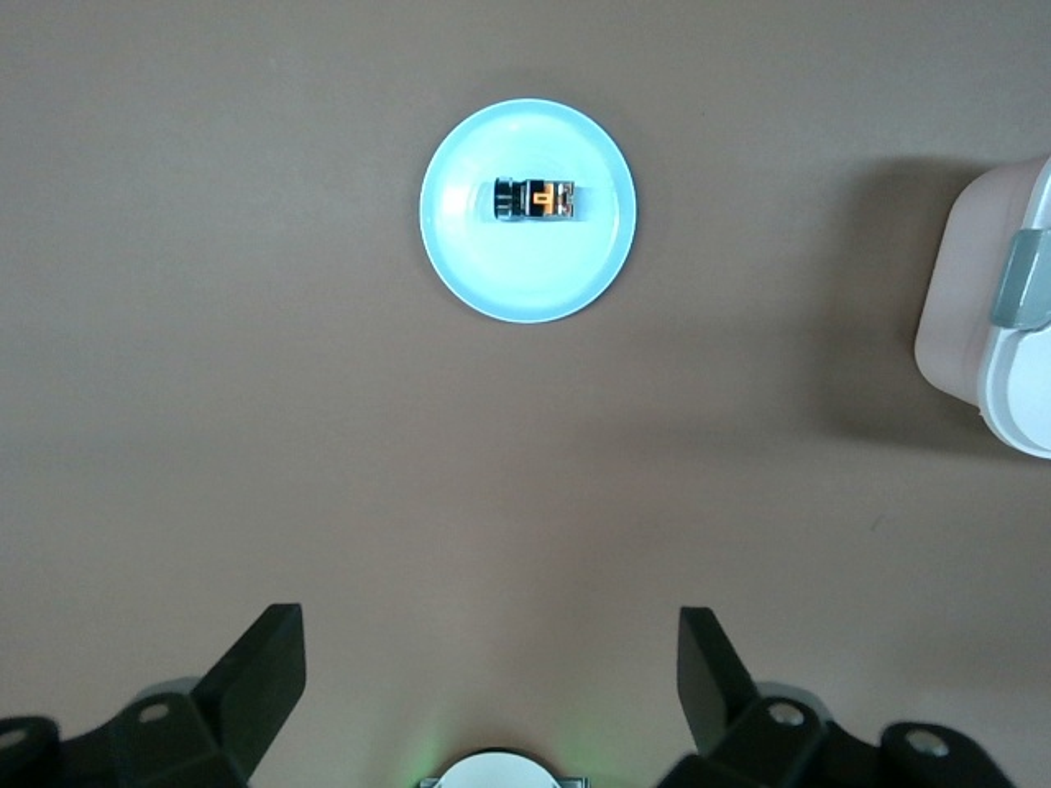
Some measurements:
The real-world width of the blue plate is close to 7.2 inches.
